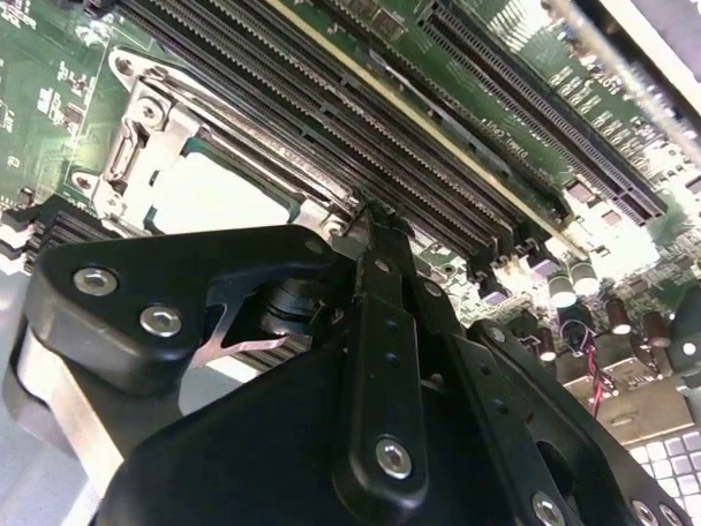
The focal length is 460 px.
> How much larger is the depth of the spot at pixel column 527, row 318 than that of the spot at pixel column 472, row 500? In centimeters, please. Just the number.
11.0
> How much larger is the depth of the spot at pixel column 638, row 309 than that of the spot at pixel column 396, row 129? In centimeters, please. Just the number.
3.7
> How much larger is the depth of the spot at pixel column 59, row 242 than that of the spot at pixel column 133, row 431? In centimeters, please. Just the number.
12.5
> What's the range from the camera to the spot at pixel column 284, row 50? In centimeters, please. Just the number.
12.1
